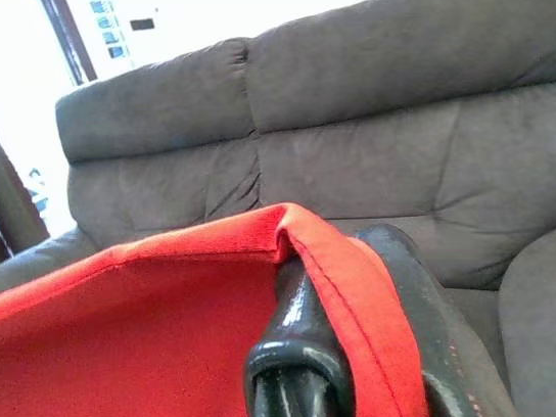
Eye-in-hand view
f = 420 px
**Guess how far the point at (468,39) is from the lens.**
The point at (468,39) sits about 63.0 cm away.

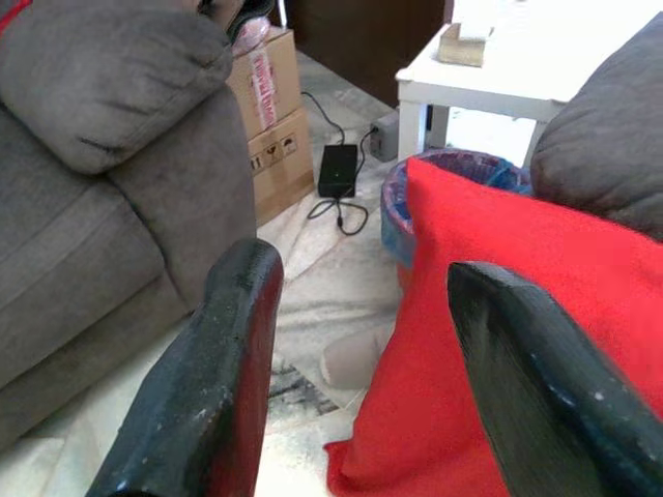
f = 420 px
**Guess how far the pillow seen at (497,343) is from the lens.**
The pillow seen at (497,343) sits about 7.6 cm away.

